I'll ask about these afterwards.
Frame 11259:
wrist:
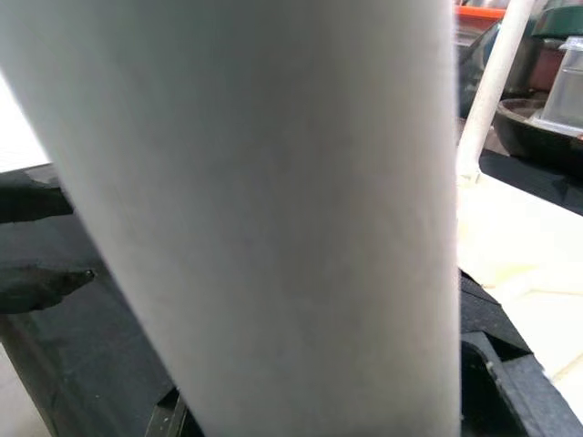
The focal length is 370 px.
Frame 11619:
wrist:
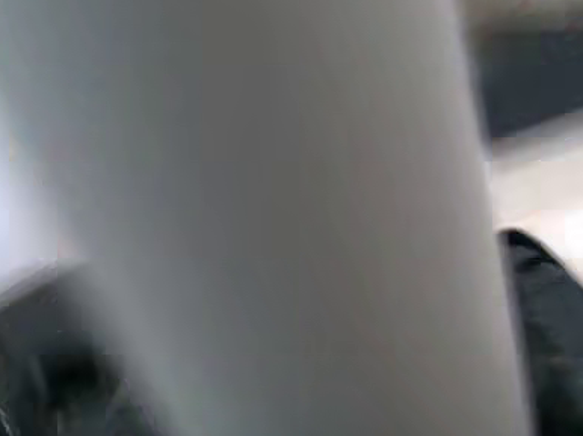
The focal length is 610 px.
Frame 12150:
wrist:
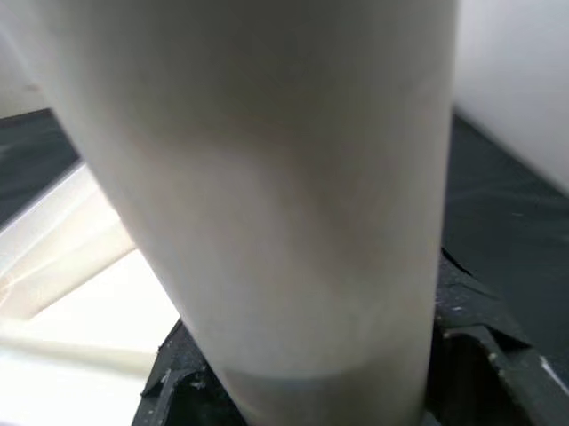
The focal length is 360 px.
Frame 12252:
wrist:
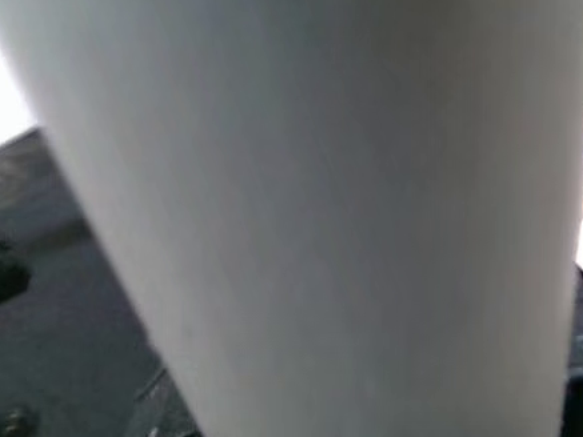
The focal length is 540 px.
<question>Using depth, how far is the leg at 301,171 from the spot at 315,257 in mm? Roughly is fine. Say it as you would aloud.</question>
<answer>nine millimetres</answer>
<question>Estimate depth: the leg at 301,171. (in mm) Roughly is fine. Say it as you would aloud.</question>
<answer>forty-five millimetres</answer>
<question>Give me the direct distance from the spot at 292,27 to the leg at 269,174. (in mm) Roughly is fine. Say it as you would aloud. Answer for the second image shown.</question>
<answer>twelve millimetres</answer>
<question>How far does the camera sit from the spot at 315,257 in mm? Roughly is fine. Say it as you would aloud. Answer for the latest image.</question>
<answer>forty-nine millimetres</answer>
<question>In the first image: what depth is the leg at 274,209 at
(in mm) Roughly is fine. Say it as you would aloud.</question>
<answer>forty-eight millimetres</answer>
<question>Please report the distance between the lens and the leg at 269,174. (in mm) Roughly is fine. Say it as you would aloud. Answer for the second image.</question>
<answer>fifty millimetres</answer>
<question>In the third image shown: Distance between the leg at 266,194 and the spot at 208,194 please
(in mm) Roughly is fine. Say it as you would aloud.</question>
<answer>seven millimetres</answer>
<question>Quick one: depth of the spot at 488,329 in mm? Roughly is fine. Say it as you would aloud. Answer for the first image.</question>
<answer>sixty-five millimetres</answer>
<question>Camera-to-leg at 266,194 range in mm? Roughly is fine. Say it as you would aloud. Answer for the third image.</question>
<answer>forty-six millimetres</answer>
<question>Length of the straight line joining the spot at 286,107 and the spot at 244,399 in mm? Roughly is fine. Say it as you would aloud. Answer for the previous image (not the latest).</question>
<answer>forty-eight millimetres</answer>
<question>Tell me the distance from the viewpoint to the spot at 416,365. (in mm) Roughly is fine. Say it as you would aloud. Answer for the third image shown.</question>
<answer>fifty-eight millimetres</answer>
